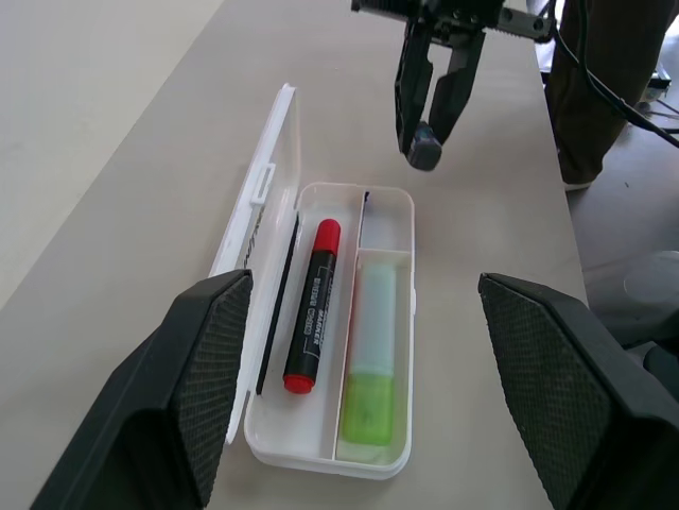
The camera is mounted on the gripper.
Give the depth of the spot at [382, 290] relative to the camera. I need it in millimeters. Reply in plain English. The z-distance from the camera to the spot at [382, 290] is 267 millimeters.
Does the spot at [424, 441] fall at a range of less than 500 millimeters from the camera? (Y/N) Y
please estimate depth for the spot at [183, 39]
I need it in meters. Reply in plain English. The spot at [183, 39] is at a depth of 0.475 meters.
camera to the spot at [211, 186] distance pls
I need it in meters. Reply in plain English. From where the picture was taken, the spot at [211, 186] is about 0.335 meters away.
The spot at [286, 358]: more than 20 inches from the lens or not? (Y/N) N
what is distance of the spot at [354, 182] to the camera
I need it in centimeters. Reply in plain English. From the viewpoint of this photo, the spot at [354, 182] is 32.9 centimeters away.
